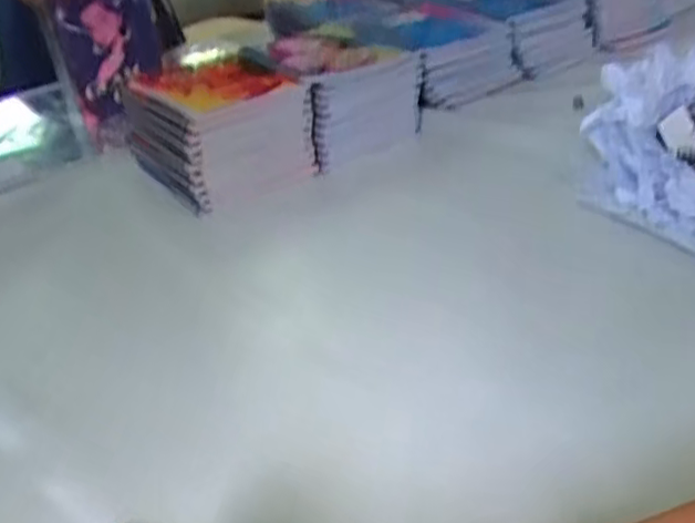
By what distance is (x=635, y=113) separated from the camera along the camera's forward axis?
67.2cm

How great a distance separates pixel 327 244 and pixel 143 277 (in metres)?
0.199

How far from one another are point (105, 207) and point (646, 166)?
21.85 inches

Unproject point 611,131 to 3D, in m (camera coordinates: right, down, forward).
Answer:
(0.274, -0.135, 0.720)

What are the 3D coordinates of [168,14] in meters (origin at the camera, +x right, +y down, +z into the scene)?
(-0.382, -0.527, 1.485)

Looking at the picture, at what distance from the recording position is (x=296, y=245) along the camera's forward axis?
772 mm

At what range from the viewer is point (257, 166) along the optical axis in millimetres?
797

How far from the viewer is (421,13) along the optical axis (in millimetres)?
1141

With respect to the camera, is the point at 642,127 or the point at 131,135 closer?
the point at 642,127

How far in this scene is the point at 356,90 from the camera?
84.2cm

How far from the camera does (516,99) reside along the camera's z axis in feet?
3.178

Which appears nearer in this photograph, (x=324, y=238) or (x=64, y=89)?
(x=324, y=238)

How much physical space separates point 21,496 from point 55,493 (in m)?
0.025

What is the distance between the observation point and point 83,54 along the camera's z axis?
105.3cm

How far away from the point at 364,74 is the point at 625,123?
0.313 meters

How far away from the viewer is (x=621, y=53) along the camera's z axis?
1.119m

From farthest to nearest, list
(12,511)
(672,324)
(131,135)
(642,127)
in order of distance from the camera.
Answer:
(131,135) → (642,127) → (672,324) → (12,511)

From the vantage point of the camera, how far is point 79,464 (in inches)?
19.29

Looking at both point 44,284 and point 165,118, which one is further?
point 165,118

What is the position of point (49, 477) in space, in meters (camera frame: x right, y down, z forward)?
(-0.206, 0.149, 0.480)

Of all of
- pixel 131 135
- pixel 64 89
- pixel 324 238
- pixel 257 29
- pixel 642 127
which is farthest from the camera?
pixel 257 29

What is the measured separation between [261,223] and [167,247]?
0.348 feet

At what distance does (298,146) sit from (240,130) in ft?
0.276
